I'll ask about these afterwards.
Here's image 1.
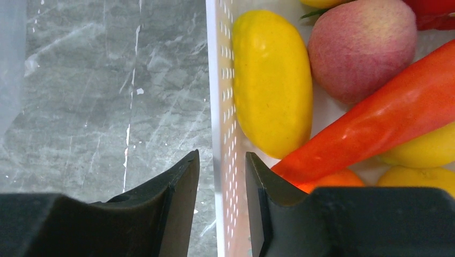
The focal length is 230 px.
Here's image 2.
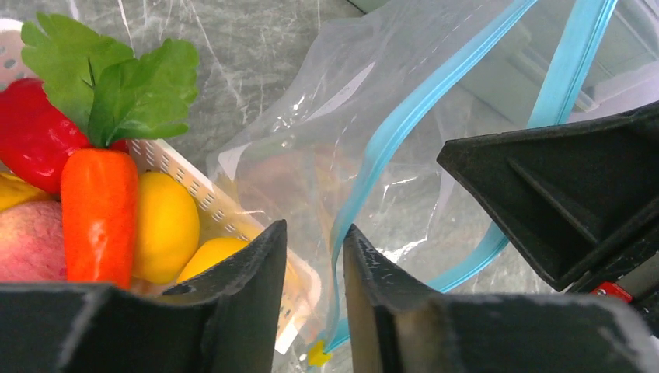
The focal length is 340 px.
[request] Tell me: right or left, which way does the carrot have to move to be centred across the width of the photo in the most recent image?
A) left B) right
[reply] B)
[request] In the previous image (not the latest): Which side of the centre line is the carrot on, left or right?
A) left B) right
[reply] B)
